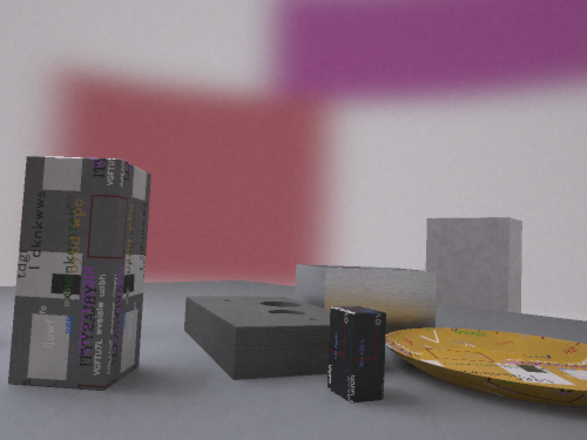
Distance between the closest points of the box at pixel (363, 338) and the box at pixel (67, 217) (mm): 159
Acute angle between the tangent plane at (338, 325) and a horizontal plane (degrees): 90
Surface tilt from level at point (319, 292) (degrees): 90
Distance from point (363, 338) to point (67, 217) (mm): 232
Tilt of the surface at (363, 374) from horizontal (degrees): 90
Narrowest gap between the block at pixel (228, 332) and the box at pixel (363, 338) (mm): 38
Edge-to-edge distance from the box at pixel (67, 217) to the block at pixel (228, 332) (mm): 68
